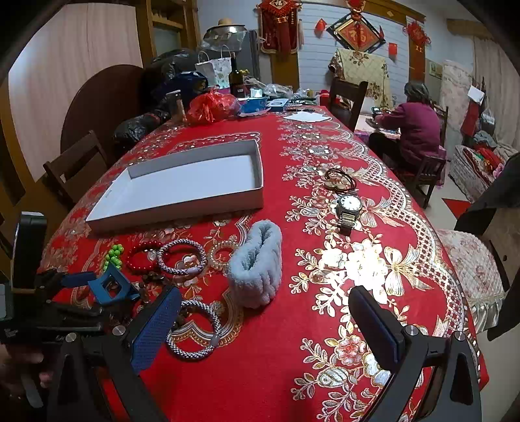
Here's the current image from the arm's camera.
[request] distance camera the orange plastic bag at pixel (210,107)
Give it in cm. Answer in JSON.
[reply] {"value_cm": 69.2}
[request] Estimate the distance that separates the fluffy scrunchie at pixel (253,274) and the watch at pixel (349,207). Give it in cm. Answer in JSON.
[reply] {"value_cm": 17.6}
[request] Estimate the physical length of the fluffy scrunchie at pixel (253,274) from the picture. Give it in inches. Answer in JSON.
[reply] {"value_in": 3.3}
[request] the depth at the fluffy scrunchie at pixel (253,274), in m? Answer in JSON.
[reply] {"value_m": 0.156}
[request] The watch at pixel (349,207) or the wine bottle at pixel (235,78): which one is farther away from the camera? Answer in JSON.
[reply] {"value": "wine bottle"}
